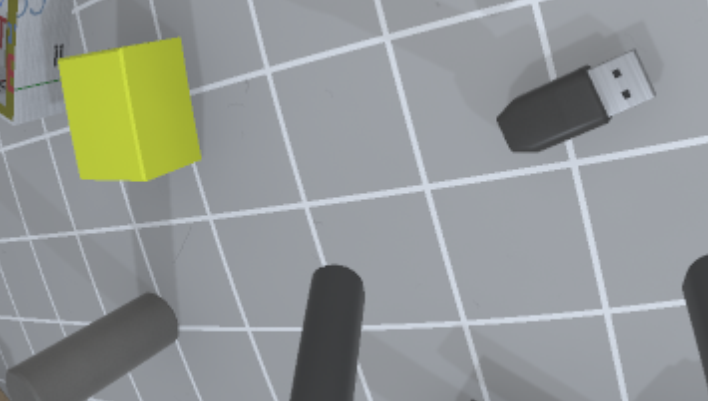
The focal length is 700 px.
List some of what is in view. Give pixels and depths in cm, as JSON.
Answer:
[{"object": "plug", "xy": [575, 104], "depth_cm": 15.2}, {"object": "cylinder", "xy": [90, 360], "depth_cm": 22.7}]

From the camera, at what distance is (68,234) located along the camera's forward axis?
0.286 m

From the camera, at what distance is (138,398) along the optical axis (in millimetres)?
299

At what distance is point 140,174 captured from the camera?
0.679ft

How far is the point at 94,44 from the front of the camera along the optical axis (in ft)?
0.795

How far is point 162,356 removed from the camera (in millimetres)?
278

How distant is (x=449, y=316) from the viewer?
0.656 ft

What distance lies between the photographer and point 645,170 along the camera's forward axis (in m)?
0.158

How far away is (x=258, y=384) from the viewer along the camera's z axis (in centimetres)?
25.2
